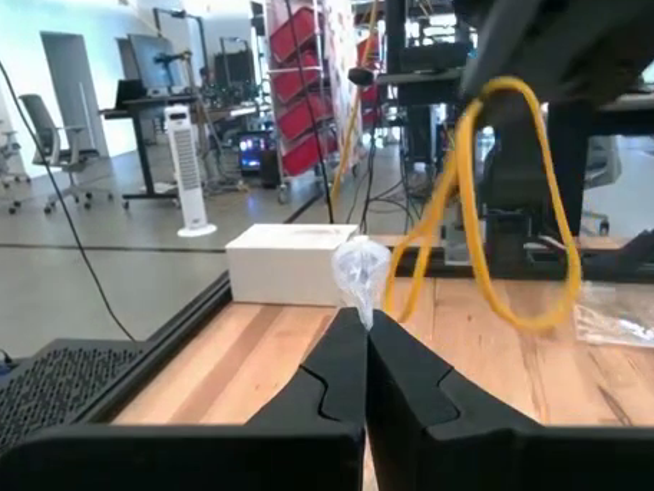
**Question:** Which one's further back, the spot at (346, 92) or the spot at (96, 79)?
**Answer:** The spot at (96, 79).

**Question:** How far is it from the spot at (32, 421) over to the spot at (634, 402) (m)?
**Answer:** 0.733 metres.

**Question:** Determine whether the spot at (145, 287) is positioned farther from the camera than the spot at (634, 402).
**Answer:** Yep.

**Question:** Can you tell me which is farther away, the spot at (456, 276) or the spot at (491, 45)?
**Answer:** The spot at (456, 276).

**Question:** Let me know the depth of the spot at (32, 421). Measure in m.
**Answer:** 0.644 metres.

